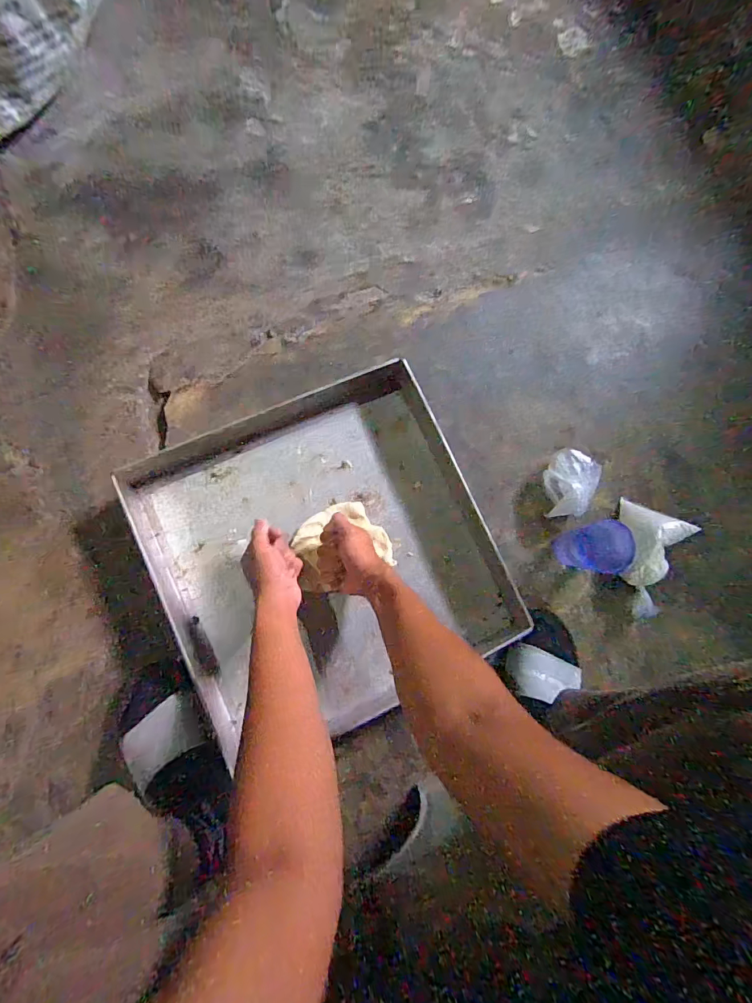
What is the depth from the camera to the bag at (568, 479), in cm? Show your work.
Edge pixels: (573, 449), (573, 517)
Actual size across the view ≈ 10.7 cm
Size in the image = 517 − 449 = 68 px
Focal length ≈ 430 px
Distance = focal length × actual size / size in the image = 430 × 10.7 / 68 = 67.7 cm
